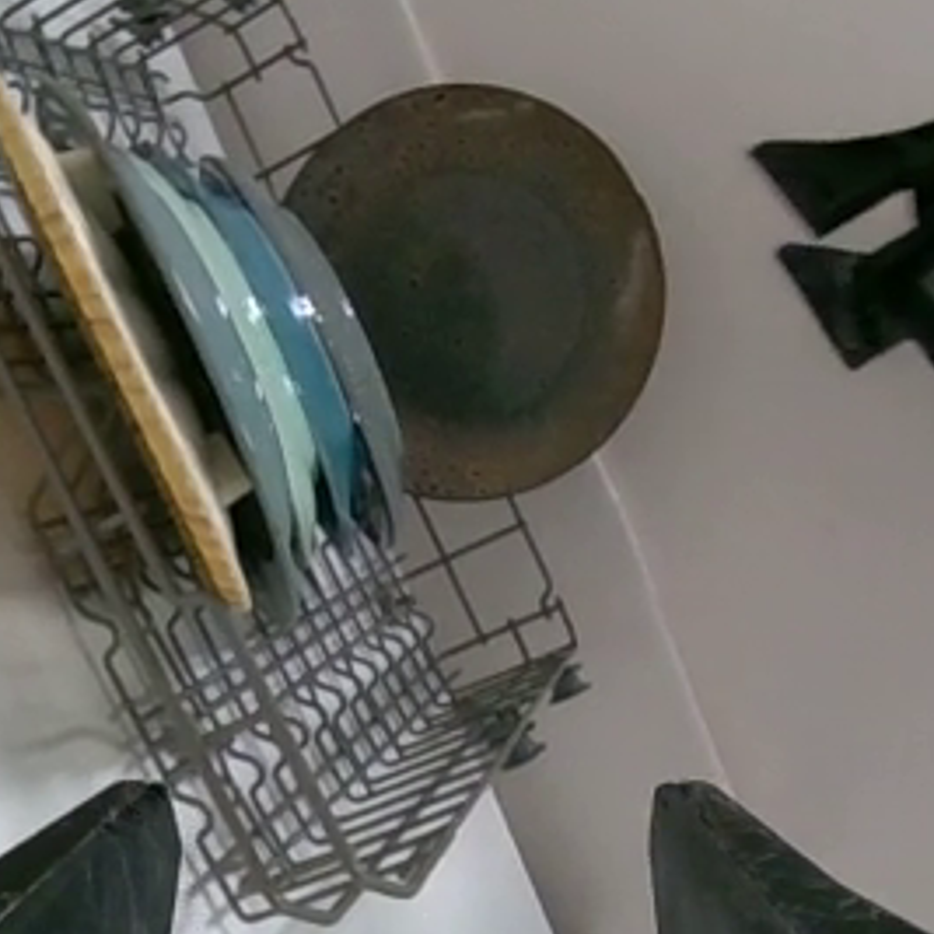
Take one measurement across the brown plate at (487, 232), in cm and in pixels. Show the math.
True size ≈ 23.3 cm
Opposite edges: (418, 90), (577, 460)
Size in pixels = √((577 − 418)² + (460 − 90)²) = 403 px
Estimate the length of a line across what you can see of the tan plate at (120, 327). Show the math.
True size ≈ 18.1 cm
Opposite edges: (3, 81), (251, 599)
Size in pixels = √((251 − 3)² + (599 − 81)²) = 574 px
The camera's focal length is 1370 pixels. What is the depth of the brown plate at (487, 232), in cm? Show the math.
Depth = focal length × true size / size in pixels = 1370 × 23.3 / 403 = 79.2 cm
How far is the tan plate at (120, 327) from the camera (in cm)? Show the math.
Depth = focal length × true size / size in pixels = 1370 × 18.1 / 574 = 43.2 cm
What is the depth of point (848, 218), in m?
0.682
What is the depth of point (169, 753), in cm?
58.0
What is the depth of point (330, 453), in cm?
59.3
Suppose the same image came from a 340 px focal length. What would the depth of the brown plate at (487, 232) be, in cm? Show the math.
Depth = focal length × true size / size in pixels = 340 × 23.3 / 403 = 19.7 cm
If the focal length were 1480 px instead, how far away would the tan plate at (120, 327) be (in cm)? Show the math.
Depth = focal length × true size / size in pixels = 1480 × 18.1 / 574 = 46.7 cm
